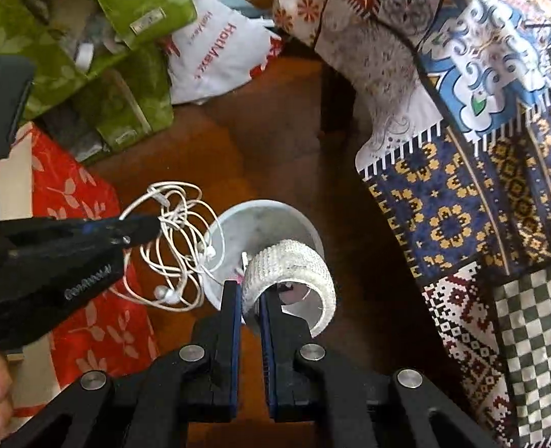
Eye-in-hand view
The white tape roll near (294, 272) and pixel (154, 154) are 744mm apart.
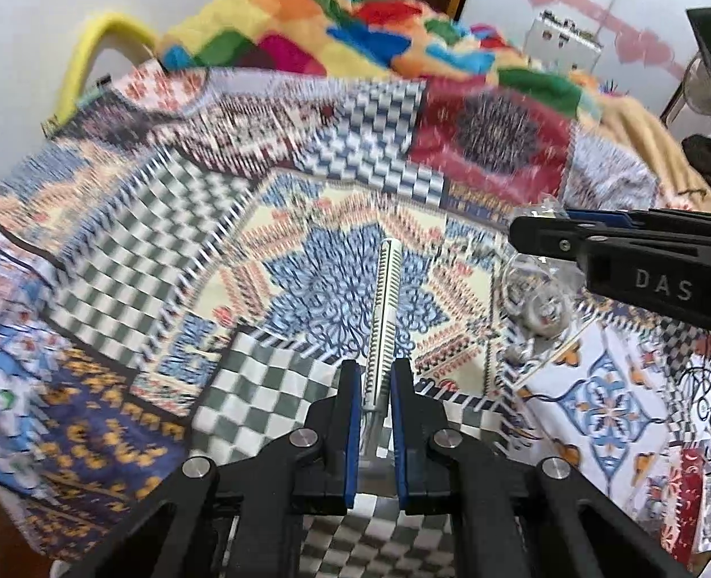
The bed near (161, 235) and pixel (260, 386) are 164mm apart.
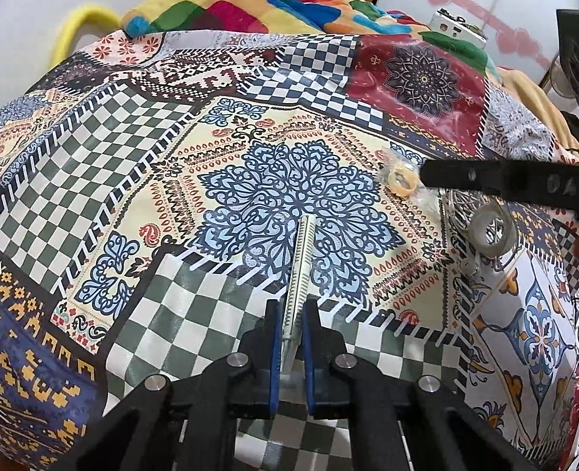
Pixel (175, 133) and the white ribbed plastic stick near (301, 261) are 154mm apart.
